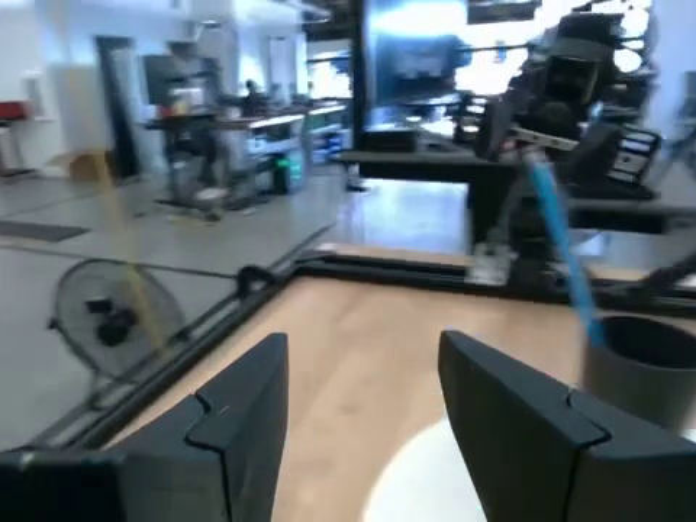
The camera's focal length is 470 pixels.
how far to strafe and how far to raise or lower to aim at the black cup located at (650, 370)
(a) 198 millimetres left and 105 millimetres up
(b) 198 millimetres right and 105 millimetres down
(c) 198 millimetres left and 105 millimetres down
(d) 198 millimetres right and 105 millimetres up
(b)
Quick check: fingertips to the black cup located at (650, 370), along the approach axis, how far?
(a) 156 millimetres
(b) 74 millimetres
(a)
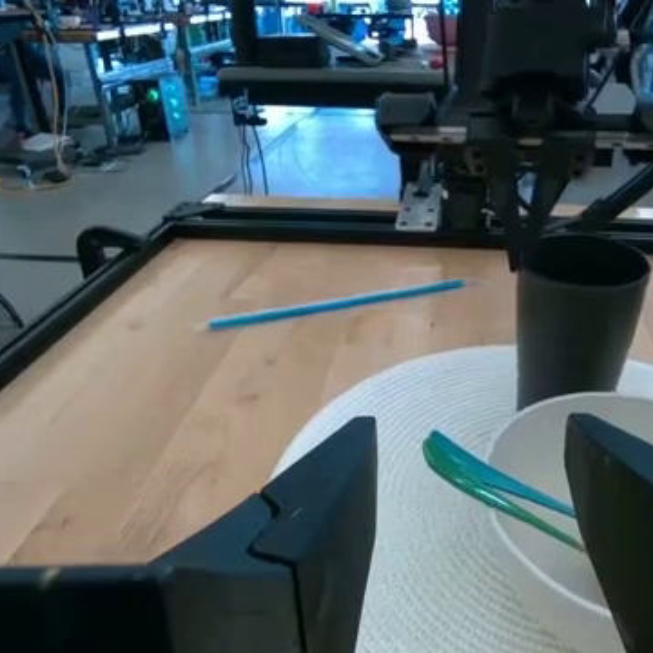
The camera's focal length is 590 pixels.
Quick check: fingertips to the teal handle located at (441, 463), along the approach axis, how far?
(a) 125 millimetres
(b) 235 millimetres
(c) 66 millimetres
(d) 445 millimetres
(a)
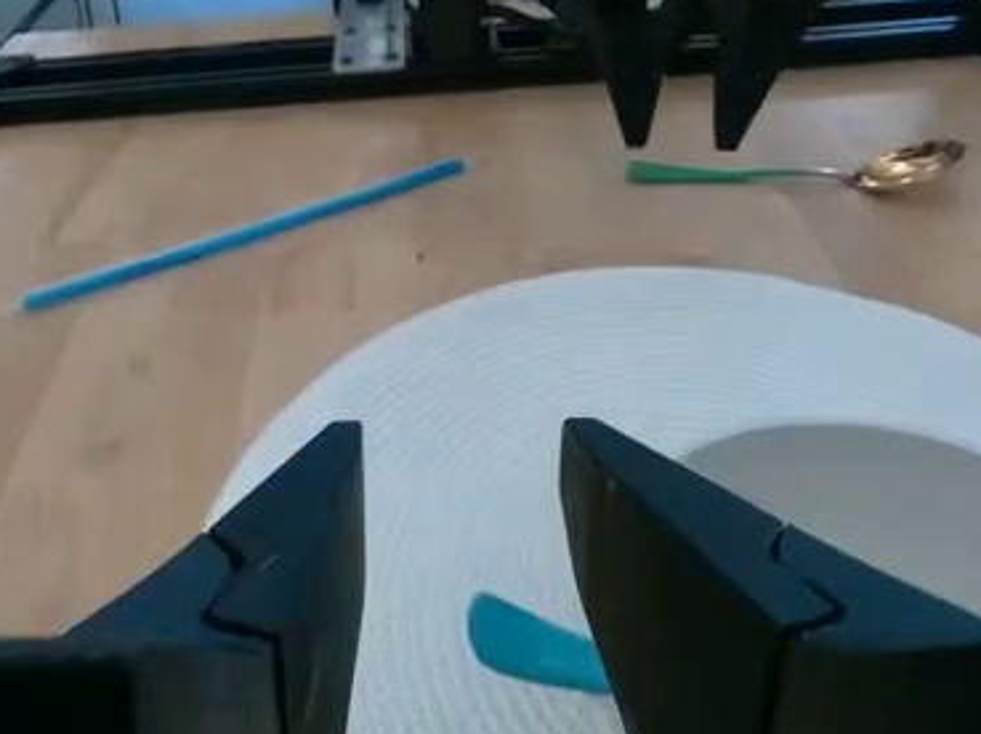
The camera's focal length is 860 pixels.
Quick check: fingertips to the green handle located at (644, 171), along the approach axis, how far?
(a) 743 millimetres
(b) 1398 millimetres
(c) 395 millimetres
(c)
